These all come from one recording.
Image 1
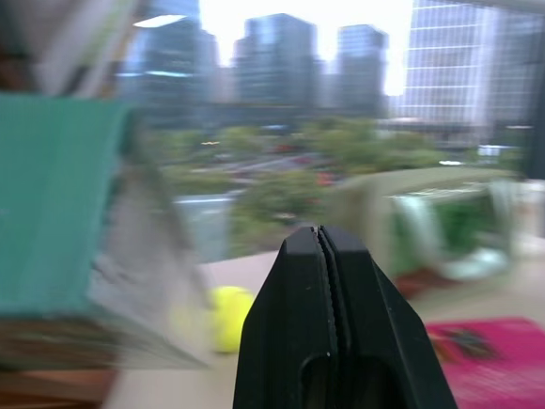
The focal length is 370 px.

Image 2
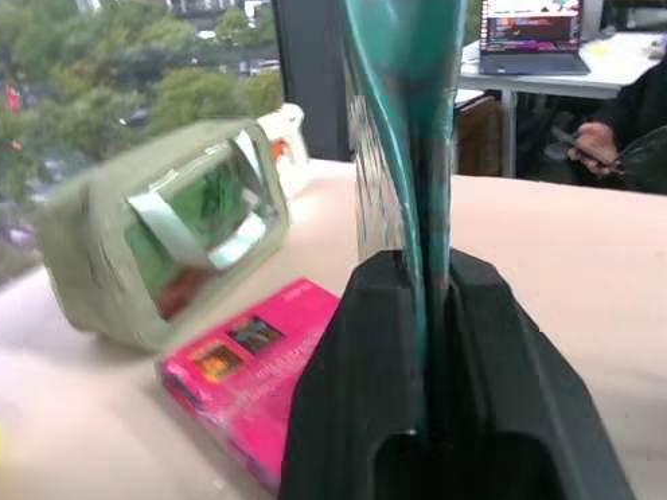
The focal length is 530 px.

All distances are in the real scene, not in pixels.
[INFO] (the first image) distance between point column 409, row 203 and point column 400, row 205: 0.3 in
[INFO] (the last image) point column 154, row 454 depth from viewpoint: 14.2 in
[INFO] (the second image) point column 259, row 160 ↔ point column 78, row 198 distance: 7.1 in
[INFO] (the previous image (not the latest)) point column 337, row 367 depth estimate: 2.4 in
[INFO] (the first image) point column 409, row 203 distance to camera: 13.6 in
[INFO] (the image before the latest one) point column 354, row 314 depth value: 2.4 in
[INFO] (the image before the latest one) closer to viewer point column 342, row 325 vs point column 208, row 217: point column 342, row 325
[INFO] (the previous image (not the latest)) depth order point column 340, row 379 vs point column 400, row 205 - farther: point column 400, row 205
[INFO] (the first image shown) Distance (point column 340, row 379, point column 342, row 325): 0.3 in
